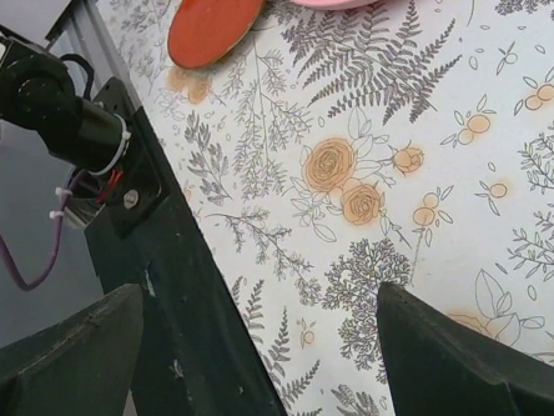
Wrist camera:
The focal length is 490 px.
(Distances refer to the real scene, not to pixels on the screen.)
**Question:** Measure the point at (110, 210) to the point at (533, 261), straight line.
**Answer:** ~0.370 m

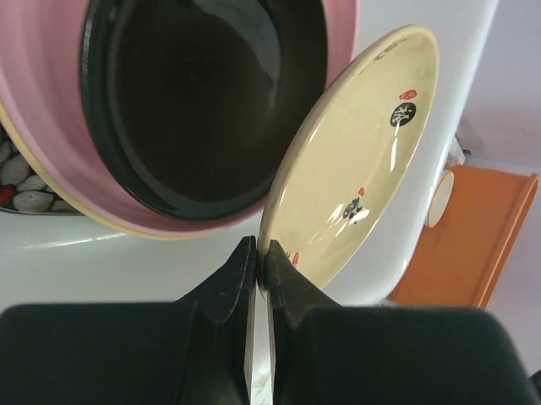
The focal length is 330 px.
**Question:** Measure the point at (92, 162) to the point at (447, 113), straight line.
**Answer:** ~0.254 m

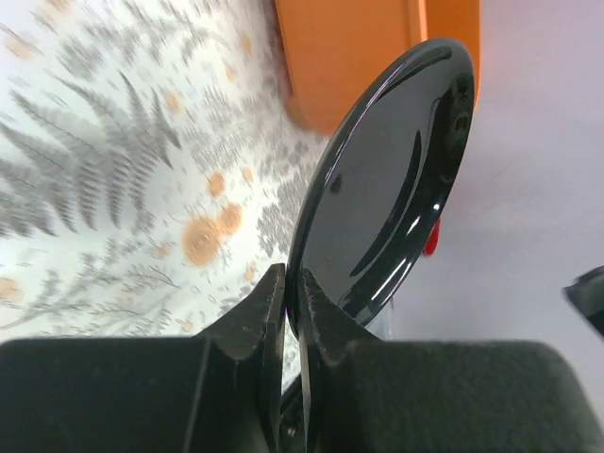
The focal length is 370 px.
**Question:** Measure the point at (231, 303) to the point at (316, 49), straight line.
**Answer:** ~0.269 m

